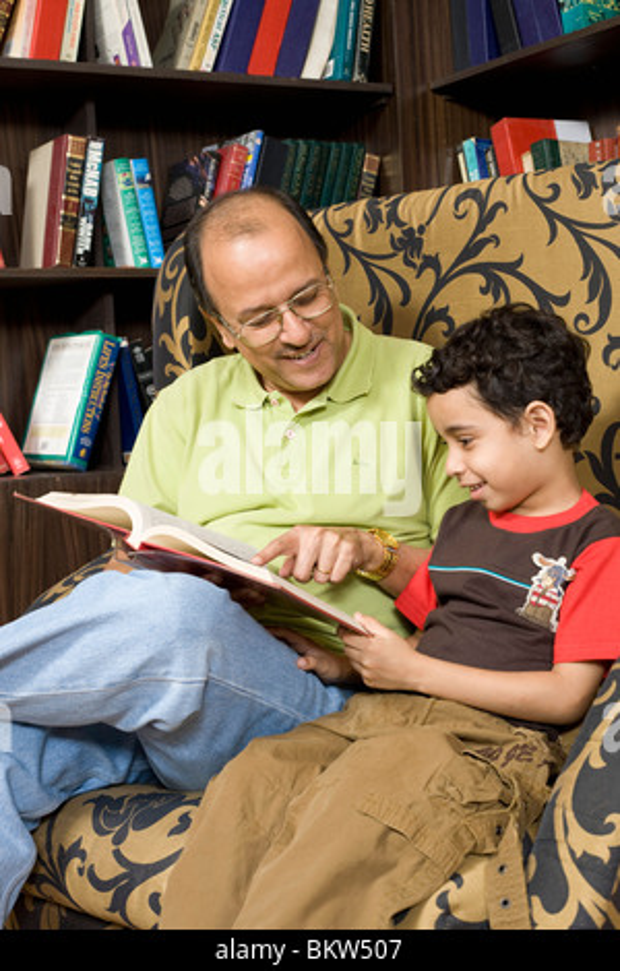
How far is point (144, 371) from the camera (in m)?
2.539
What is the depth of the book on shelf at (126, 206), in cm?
251.0
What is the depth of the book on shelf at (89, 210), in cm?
244.1
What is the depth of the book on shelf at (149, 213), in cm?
252.3
